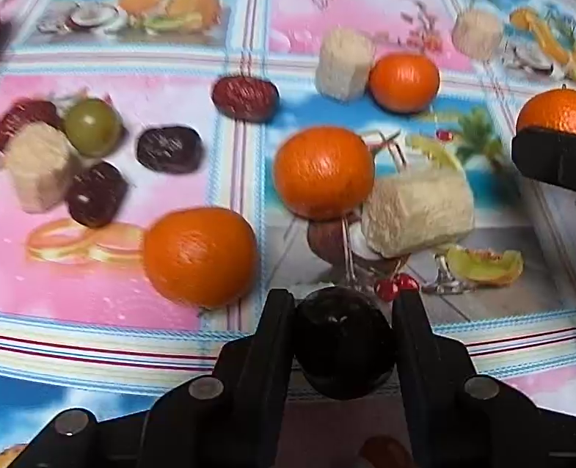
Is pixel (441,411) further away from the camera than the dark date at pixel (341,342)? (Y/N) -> N
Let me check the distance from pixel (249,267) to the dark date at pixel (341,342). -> 0.04 m
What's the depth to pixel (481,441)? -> 0.07 m
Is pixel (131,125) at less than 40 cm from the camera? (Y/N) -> Y
